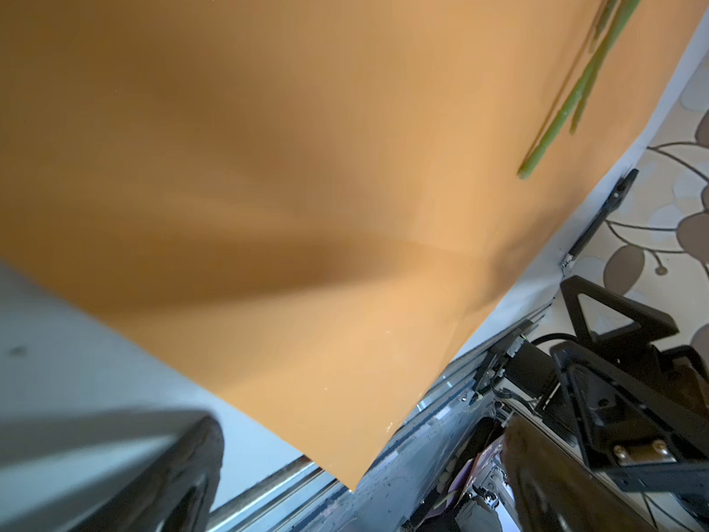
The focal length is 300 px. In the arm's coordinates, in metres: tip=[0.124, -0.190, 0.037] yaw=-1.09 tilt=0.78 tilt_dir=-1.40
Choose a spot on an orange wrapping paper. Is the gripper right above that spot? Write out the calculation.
Orange wrapping paper: pixel (261, 184)
Spot straight below the gripper: (298, 363)
Offset right in the image ≈ -0.001 m
Offset up in the image ≈ 0.069 m
Image right, in the arm's axes = (cos(yaw), sin(yaw)) = (cos(-1.09), sin(-1.09)) = (0.462, -0.887)
Image up, in the arm's axes = (-sin(yaw), cos(yaw)) = (0.887, 0.462)
Move = offset right · image right + offset up · image up = -0.001 · (0.462, -0.887) + 0.069 · (0.887, 0.462) = (0.061, 0.033) m
Goal = tip + move = (0.124, -0.190) + (0.061, 0.033) = (0.185, -0.157) m
Distance to move = √(0.061² + 0.033²) = 0.069 m
Lined up (within 0.02 m)? 0.069 ≥ 0.02, so no
